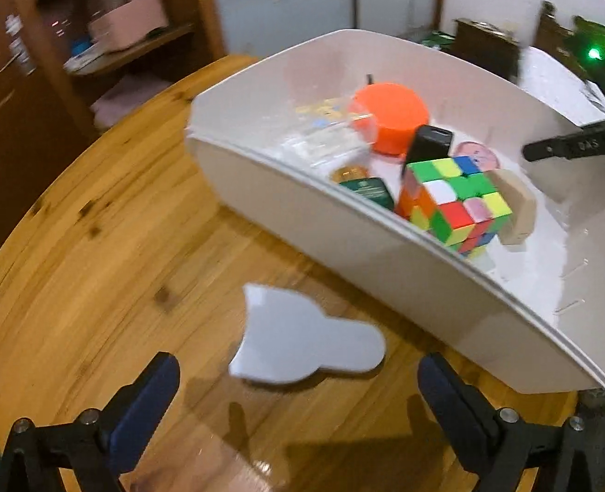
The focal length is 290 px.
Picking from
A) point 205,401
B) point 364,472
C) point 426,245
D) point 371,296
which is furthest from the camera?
point 371,296

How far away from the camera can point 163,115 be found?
1.108ft

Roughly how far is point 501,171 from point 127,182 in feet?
1.19

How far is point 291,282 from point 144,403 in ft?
0.42

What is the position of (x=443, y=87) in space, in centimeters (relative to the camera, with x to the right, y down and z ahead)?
(14.6, -16.8, 23.8)

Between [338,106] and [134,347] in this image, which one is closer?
[134,347]

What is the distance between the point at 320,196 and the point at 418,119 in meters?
0.16

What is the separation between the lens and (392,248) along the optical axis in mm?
116

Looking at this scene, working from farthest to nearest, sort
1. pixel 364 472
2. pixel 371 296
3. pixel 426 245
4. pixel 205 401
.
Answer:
pixel 371 296
pixel 205 401
pixel 364 472
pixel 426 245

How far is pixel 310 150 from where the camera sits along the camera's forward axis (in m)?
0.21

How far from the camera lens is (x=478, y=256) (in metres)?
0.19

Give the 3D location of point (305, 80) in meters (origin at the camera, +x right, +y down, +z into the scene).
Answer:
(0.004, -0.157, 0.237)

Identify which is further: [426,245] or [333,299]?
[333,299]

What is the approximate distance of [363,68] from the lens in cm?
27.7

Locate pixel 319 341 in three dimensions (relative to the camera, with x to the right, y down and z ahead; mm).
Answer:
(9, 51, 147)

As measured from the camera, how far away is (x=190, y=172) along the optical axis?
0.26 meters

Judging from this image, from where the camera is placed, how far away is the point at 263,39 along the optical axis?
0.76 m

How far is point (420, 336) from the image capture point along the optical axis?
0.16 metres

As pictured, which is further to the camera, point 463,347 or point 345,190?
point 463,347

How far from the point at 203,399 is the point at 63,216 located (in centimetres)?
28.3

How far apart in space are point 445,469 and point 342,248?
0.15 m

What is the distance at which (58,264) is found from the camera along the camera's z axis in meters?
0.21

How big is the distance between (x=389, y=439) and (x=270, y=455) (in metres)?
0.07
